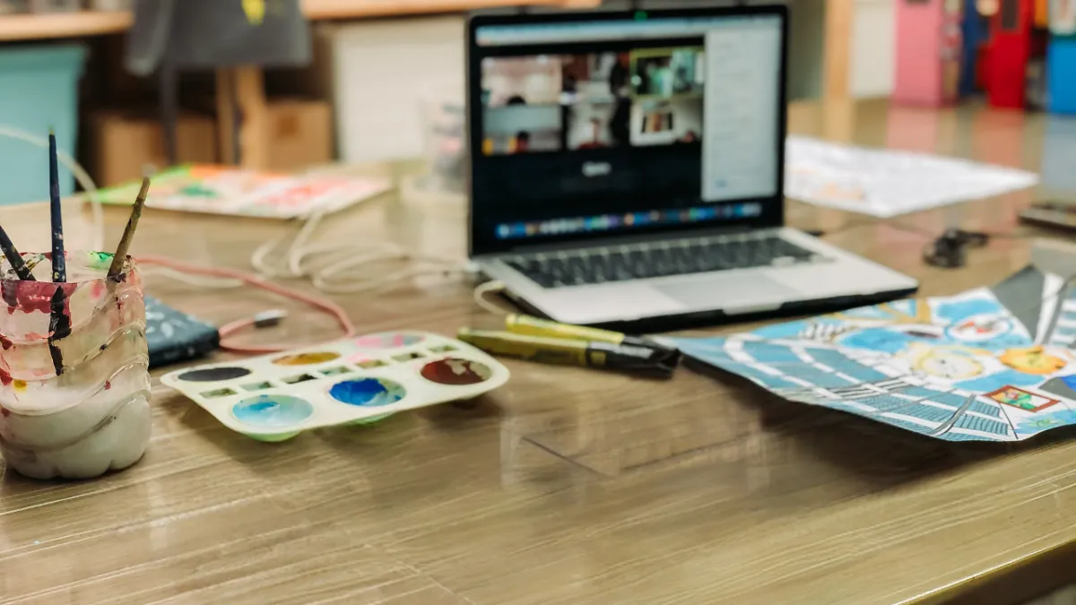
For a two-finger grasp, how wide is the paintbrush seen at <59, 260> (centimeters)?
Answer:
Probably around 0.8 centimeters.
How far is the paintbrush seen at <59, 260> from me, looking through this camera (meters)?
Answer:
About 1.125 meters from the camera.
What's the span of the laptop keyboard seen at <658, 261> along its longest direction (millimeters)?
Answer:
About 244 millimeters.
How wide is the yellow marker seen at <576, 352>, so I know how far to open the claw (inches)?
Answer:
Somewhere near 0.6 inches.
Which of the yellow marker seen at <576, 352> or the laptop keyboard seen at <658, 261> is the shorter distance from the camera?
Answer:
Looks like the yellow marker.
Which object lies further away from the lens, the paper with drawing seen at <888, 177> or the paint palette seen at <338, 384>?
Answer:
The paper with drawing is farther.
